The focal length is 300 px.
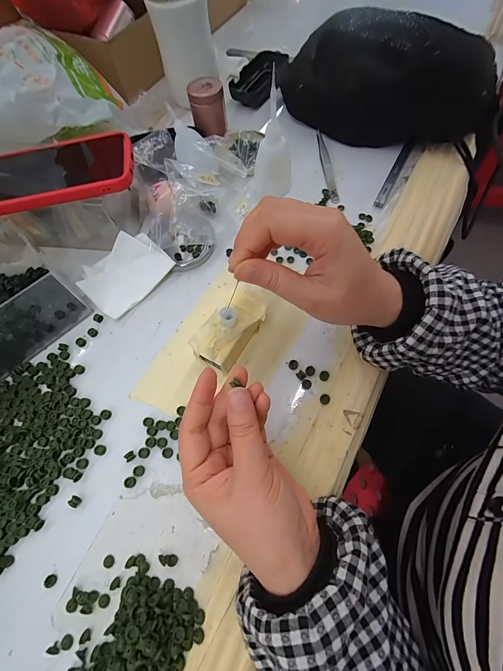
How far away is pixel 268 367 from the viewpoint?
0.283 metres

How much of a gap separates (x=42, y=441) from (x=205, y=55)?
518 mm

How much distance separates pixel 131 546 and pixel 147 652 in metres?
0.062

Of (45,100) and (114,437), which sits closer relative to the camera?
(114,437)

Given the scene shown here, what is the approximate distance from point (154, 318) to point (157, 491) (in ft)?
0.534

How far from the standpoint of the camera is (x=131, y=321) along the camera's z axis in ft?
1.024

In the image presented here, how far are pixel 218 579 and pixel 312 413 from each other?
14.1cm

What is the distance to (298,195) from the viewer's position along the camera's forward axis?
0.369 m

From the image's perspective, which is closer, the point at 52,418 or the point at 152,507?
the point at 152,507

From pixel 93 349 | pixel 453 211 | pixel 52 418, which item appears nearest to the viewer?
pixel 52 418

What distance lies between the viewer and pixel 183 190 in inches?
12.59

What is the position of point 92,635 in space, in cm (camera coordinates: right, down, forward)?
(-11.3, 21.2, 21.0)

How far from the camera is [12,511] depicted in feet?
0.790

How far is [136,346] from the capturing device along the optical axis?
0.302 meters

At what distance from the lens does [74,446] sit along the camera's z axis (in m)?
0.260

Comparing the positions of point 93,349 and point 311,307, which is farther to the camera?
point 93,349

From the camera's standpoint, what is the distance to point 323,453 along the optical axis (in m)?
0.248

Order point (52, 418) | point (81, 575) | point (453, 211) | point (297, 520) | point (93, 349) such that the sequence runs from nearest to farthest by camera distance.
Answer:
point (297, 520) < point (81, 575) < point (52, 418) < point (93, 349) < point (453, 211)

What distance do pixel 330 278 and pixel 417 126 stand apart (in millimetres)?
357

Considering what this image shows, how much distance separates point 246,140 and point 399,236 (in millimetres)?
231

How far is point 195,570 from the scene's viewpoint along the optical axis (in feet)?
0.729

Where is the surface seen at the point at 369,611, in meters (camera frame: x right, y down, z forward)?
(0.074, 0.172, 0.185)

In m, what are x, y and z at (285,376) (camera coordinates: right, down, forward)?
(0.032, 0.039, 0.279)
